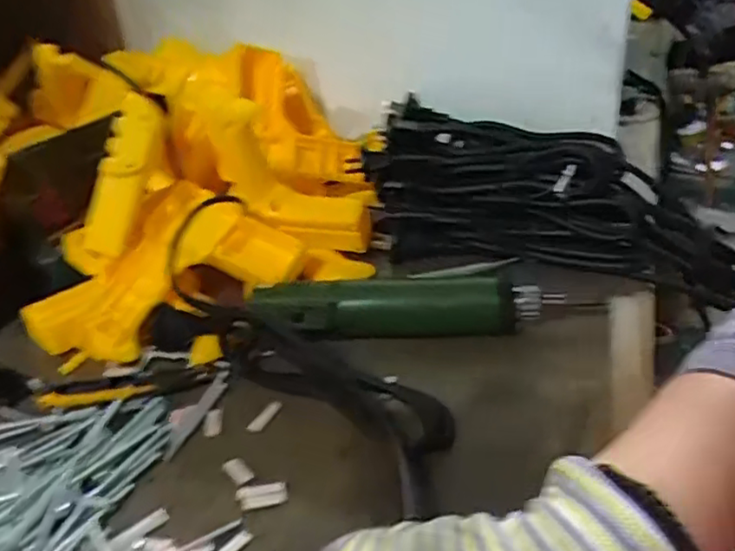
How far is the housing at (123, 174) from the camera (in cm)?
45.6
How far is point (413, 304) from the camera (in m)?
0.430
